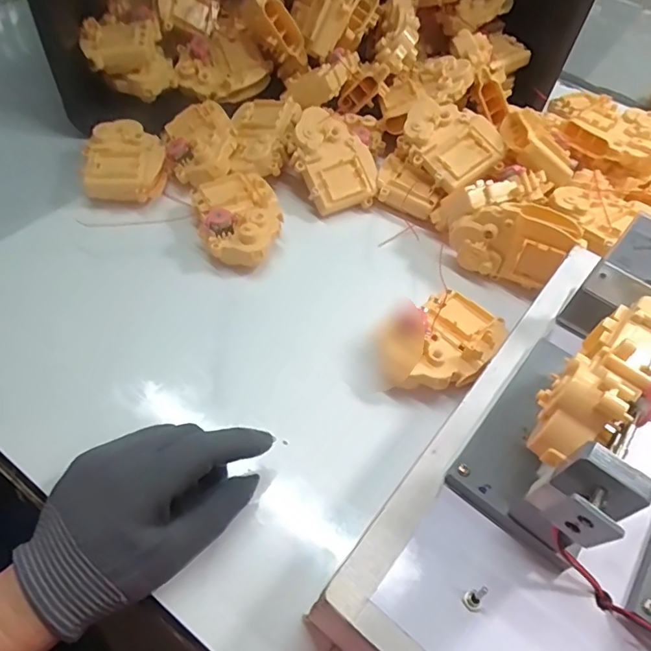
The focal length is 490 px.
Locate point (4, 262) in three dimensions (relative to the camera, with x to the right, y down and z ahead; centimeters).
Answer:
(-28.5, -5.6, 43.8)

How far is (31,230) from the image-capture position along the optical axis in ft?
1.419

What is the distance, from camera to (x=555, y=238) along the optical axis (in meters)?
0.395

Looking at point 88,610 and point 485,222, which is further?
point 485,222

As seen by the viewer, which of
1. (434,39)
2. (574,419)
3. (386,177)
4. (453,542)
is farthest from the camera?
(434,39)

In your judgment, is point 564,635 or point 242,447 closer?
point 564,635

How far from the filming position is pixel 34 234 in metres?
0.432

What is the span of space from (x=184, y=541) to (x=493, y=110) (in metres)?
0.507

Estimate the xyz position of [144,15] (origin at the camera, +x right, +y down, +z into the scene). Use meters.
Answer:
(-0.184, -0.315, 0.502)

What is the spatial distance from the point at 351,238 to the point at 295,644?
1.056ft

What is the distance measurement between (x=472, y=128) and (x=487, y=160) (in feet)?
0.118

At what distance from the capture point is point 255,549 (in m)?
0.299

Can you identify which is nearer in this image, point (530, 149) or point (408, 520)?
point (408, 520)

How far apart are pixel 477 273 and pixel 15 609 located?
0.398 m

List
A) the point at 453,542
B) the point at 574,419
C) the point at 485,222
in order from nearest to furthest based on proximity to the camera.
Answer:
the point at 574,419 < the point at 453,542 < the point at 485,222

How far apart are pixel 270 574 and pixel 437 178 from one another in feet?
1.171

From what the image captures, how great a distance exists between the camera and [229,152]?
46.5cm

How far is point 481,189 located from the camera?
424 mm

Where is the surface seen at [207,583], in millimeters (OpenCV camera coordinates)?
(-68, 148, 284)

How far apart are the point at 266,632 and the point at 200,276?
268mm

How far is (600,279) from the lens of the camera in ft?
1.008

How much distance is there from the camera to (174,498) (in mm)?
271

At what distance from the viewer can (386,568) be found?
234 millimetres
